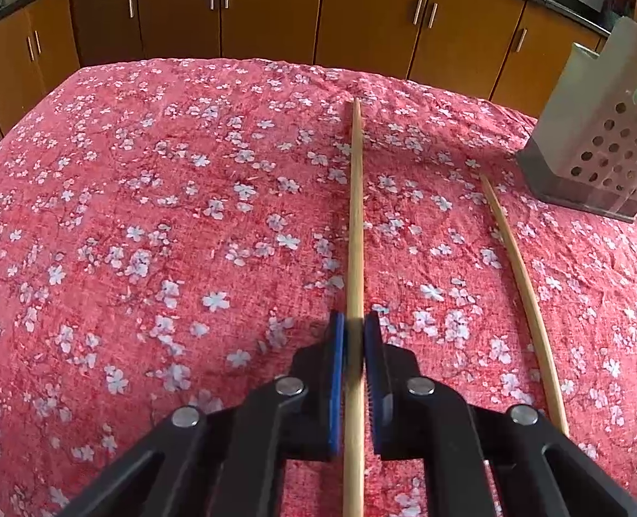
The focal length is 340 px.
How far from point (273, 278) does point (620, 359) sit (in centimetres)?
19.0

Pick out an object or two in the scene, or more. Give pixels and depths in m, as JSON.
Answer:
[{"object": "chopstick", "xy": [355, 211], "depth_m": 0.163}, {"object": "floral worktop", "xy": [136, 268], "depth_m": 0.137}]

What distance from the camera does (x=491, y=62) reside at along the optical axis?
1030 mm

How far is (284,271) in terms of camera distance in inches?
5.65

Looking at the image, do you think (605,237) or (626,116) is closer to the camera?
(626,116)

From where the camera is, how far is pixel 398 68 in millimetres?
1122

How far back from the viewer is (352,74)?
268 mm

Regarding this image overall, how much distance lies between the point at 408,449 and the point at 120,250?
0.477 ft

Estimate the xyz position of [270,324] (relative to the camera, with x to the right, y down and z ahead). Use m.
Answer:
(-0.019, 0.026, 0.129)

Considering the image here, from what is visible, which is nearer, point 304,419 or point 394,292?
point 304,419

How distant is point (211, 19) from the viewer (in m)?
0.988

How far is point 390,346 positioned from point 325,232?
73mm

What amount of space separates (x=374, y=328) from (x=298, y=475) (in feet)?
0.191

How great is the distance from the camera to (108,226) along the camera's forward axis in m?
0.149

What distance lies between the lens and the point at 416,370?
0.089 m

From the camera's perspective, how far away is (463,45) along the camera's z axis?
100.0cm

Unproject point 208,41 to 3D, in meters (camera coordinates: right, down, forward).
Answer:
(-0.456, -0.838, 1.061)

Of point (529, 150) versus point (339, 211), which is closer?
point (339, 211)
